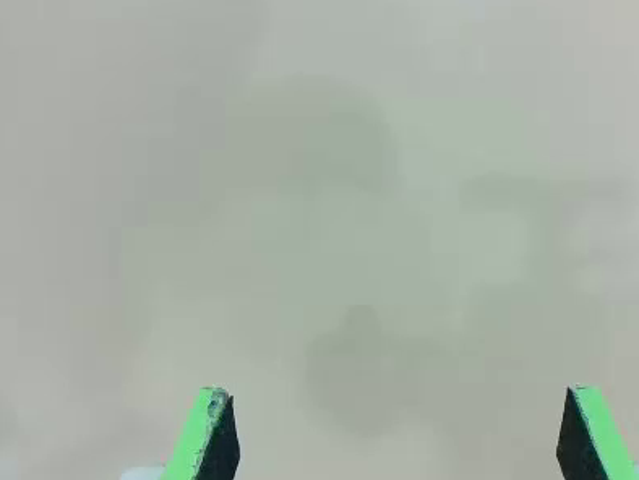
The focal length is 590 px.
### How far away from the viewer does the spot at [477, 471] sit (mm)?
253

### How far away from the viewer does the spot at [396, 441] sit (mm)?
253

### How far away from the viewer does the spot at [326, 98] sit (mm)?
268

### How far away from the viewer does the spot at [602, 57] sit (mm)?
281

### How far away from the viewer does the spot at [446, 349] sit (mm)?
259

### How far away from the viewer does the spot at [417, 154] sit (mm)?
268

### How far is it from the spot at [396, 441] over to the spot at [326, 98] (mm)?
161

